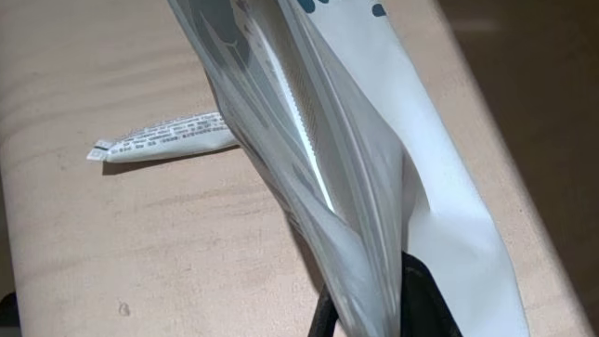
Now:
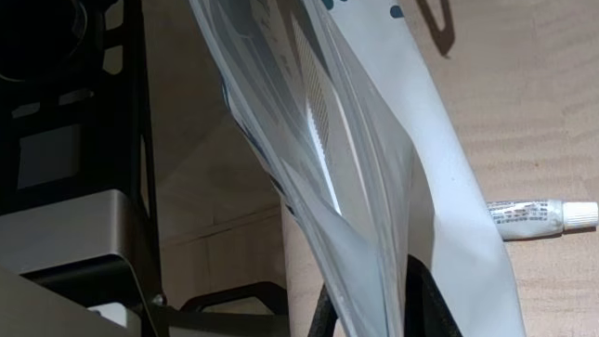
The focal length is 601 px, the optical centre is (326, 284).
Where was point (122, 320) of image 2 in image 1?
out of view
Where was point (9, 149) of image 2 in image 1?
out of view
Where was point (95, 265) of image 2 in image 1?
out of view
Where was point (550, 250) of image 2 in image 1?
[241, 159]
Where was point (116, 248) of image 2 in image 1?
out of view
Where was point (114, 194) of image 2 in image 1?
out of view
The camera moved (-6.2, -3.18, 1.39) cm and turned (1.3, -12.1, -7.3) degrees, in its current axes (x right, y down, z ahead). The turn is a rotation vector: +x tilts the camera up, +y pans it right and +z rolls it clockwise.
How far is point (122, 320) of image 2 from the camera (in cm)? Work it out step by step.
Same point in image 1: out of view, so can't triangulate
Estimated depth ≈ 38.9 cm
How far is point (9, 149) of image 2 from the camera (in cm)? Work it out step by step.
Same point in image 1: out of view, so can't triangulate
Estimated depth ≈ 47.5 cm
